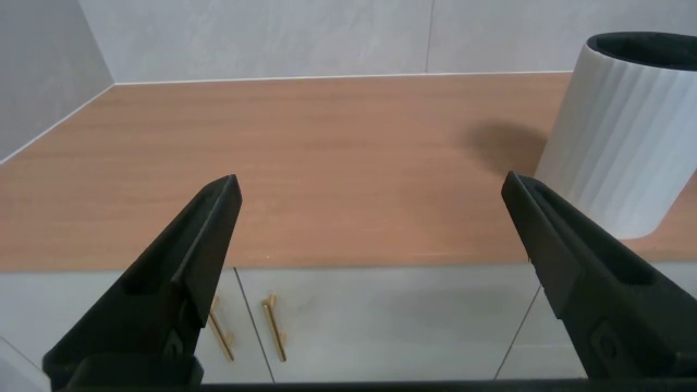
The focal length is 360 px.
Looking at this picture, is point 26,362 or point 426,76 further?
point 426,76

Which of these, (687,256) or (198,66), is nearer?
(687,256)

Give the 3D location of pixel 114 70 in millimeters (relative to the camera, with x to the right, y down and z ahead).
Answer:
(-560, -315, 844)

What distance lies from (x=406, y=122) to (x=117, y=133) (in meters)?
0.550

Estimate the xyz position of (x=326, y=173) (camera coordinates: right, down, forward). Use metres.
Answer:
(-0.032, -0.041, 0.538)

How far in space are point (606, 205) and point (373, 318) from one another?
0.328 m

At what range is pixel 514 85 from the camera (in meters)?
0.803

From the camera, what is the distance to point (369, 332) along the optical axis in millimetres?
545

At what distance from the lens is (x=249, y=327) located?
1.749ft

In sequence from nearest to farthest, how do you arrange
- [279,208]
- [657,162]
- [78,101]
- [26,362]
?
[657,162], [279,208], [26,362], [78,101]

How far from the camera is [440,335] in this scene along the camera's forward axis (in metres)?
0.554

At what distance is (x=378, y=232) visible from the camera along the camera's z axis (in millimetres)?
436

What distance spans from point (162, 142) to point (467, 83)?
0.665 meters

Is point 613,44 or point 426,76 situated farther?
point 426,76

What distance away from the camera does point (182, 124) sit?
2.255 ft

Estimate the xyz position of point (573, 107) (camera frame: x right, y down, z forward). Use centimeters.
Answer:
(25.3, -10.4, 39.1)

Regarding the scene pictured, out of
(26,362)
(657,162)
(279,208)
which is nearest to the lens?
(657,162)

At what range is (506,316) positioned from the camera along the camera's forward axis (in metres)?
0.516

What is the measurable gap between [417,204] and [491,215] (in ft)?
0.312

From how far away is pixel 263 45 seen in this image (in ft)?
2.695

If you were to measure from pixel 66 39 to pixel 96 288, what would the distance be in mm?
561

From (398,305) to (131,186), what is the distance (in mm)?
431

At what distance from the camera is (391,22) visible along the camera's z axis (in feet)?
2.596
